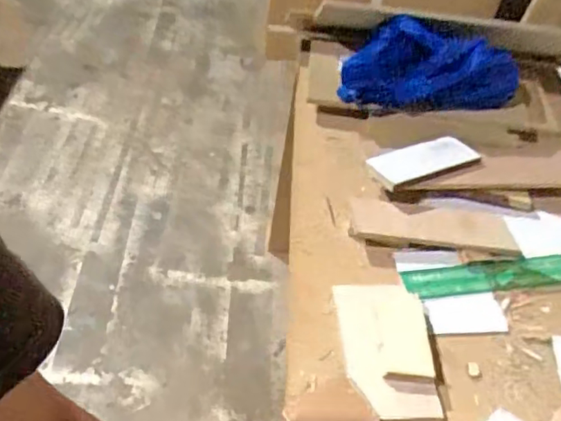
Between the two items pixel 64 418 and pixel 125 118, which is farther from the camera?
pixel 125 118

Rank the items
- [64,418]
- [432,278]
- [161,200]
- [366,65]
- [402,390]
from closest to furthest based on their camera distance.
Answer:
[64,418] < [402,390] < [432,278] < [366,65] < [161,200]

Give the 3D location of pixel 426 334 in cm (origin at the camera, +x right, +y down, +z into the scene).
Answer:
(17.7, 15.1, 70.3)

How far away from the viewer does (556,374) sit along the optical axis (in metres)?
0.711

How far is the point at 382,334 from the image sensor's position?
0.698 meters

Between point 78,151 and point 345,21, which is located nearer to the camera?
point 345,21

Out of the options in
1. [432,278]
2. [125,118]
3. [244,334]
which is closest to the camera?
[432,278]

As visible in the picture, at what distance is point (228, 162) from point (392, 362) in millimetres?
1339

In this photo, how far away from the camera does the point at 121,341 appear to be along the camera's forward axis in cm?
153.0

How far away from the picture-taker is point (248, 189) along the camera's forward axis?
6.038 feet

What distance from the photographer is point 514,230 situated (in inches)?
33.29

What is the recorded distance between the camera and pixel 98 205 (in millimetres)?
1821

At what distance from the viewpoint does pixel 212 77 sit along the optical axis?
2107 mm

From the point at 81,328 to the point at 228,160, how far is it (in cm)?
76.2

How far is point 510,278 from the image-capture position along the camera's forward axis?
78.4cm

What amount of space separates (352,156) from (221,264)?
87.2 centimetres

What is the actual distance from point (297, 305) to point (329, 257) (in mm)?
87

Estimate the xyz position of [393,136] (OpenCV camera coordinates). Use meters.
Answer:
(0.186, -0.126, 0.930)

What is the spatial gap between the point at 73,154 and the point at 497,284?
1676 mm

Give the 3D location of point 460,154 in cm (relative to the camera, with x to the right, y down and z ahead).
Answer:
(27.1, -8.7, 85.8)

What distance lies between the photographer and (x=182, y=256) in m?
1.715

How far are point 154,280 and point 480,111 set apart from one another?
3.534 ft

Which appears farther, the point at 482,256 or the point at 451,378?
the point at 482,256
